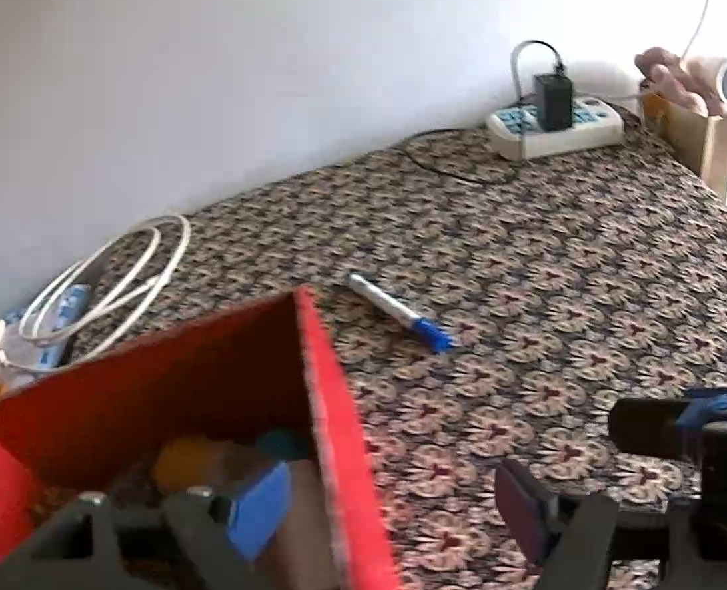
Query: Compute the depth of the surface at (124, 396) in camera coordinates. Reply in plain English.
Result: Looks like 0.301 meters.
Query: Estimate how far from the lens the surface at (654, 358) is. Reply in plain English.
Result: I'd say 0.323 meters.
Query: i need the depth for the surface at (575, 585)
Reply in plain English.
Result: 0.059 meters.
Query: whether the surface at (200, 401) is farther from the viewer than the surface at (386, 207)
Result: No
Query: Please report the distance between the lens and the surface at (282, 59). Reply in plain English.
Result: It's roughly 0.587 meters from the lens.
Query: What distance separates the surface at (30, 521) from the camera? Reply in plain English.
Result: The depth is 0.301 meters.
